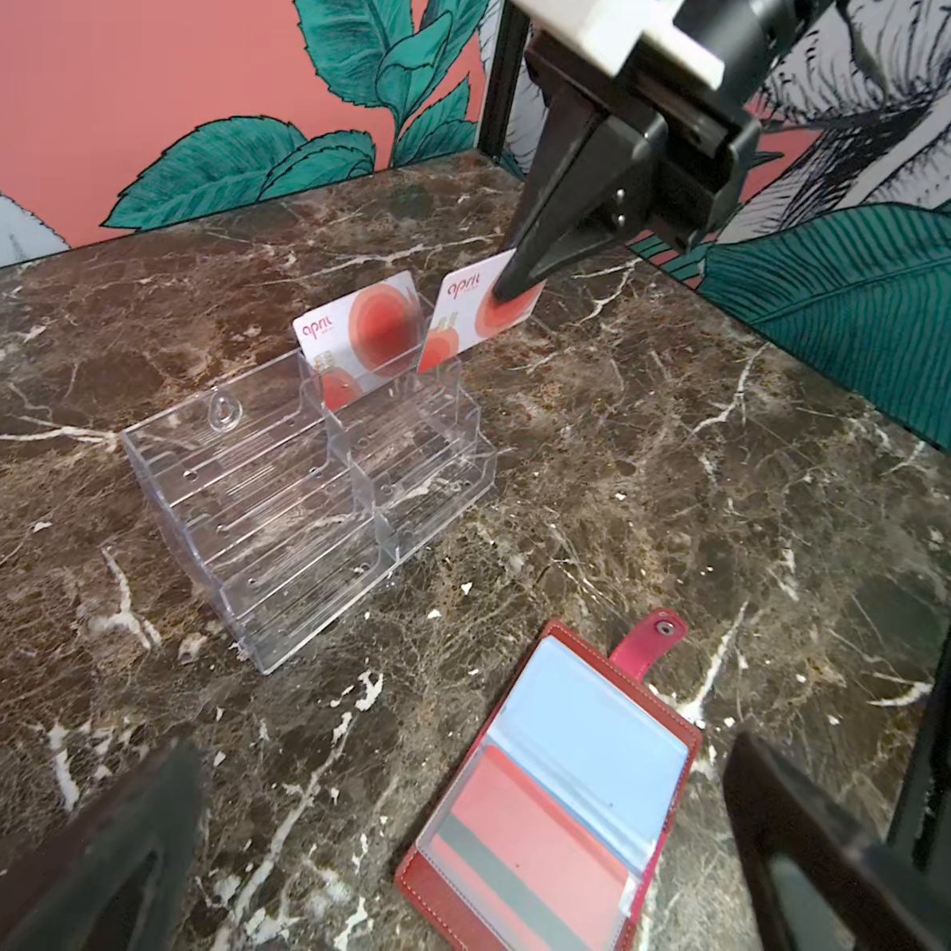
[request] So that the arms' paths don't cross, which object should the left-hand arm in the image handle, the pale blue card at column 592, row 723 or the matching white card at column 362, row 343?
[reply] the matching white card
[request] After turning this image a quarter turn counterclockwise, is the pale blue card at column 592, row 723 below or above the matching white card at column 362, row 343?
[reply] above
[request] If the picture were flipped upside down, would the pale blue card at column 592, row 723 be below the red-orange circle?
[reply] no
